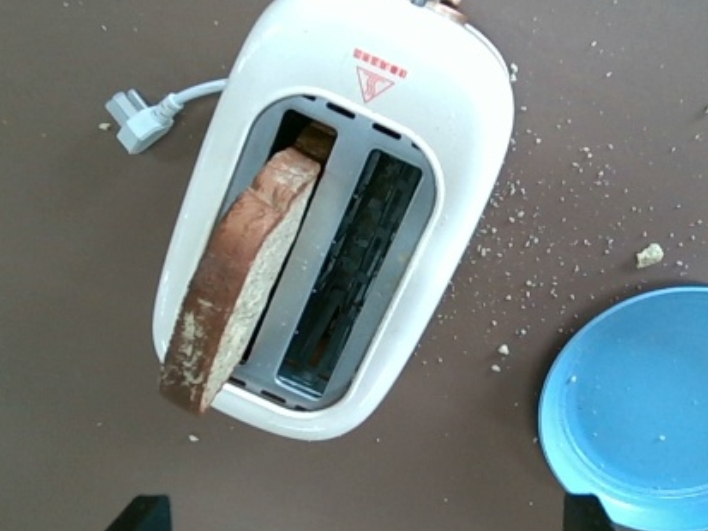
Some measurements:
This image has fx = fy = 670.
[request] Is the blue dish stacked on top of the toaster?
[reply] No, it's beside it.
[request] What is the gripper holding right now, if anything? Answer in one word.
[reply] Nothing
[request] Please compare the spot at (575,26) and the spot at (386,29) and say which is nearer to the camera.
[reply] the spot at (386,29)
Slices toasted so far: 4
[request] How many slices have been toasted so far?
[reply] So far, 4 slices have been toasted.
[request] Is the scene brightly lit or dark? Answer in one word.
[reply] Bright
